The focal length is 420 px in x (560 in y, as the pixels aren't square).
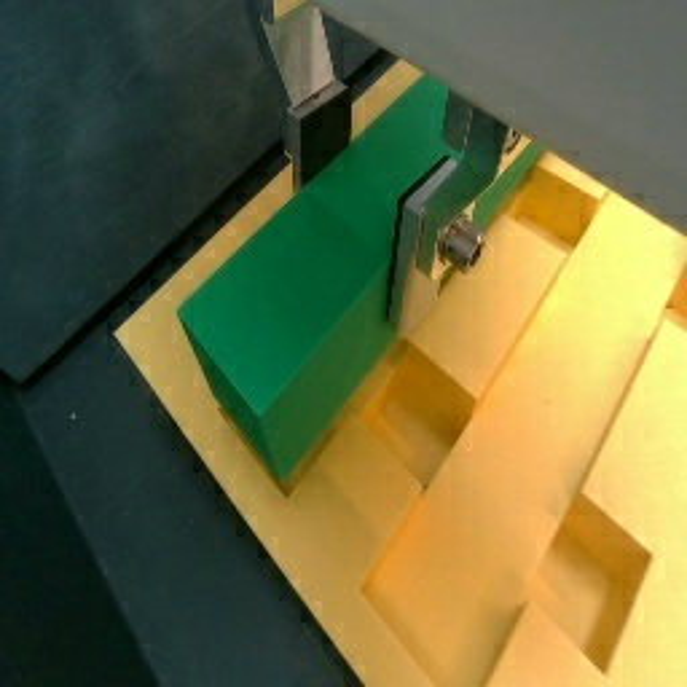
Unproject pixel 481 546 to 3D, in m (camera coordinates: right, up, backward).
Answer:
(0.050, -0.051, -0.142)

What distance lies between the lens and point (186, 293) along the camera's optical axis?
18.9cm

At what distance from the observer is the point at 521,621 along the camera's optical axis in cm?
12.3

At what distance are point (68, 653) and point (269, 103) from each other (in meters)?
0.27

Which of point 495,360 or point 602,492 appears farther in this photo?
point 495,360

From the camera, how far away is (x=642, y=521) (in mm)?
132

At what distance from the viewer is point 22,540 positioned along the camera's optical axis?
169 mm

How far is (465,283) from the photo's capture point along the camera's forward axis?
0.18m

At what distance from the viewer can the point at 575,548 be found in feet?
0.50

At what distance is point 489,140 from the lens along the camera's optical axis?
0.10 meters

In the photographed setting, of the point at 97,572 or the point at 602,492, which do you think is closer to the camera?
the point at 602,492

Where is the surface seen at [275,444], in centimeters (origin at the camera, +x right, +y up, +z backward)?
(-1.7, -2.1, -11.9)

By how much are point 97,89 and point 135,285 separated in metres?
0.09

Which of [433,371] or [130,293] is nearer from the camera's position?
[433,371]

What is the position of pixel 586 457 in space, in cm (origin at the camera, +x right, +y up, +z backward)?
(9.2, -3.0, -15.2)

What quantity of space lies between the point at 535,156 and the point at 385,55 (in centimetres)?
20.6

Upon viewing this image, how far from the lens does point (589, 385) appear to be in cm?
16.4

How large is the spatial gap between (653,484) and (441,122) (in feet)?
0.39

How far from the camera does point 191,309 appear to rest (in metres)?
0.12

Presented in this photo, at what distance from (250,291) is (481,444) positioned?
0.314ft

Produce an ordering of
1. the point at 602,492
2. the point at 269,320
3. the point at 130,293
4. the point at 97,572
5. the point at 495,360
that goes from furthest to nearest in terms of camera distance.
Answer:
the point at 130,293 → the point at 97,572 → the point at 495,360 → the point at 602,492 → the point at 269,320

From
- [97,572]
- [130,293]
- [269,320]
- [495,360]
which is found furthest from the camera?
[130,293]

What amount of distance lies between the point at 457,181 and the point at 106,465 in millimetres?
200
